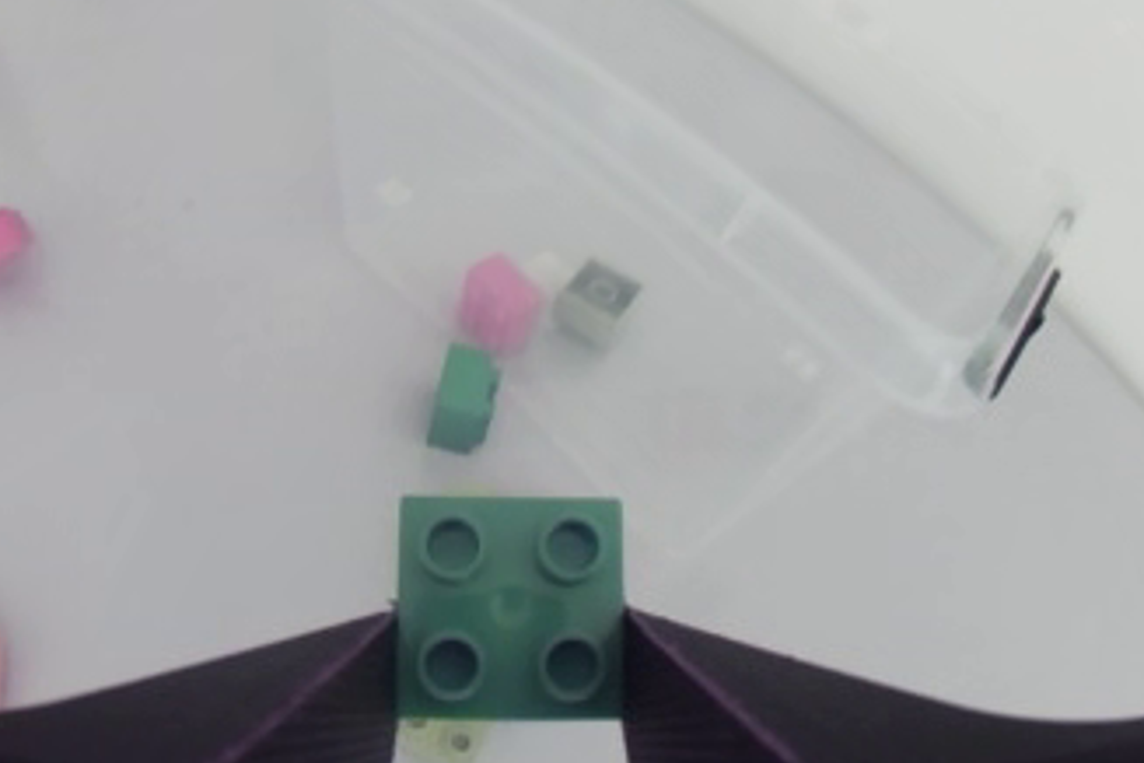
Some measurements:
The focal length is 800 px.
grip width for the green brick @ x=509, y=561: 3 centimetres
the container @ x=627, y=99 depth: 19 centimetres
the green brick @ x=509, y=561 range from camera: 11 centimetres
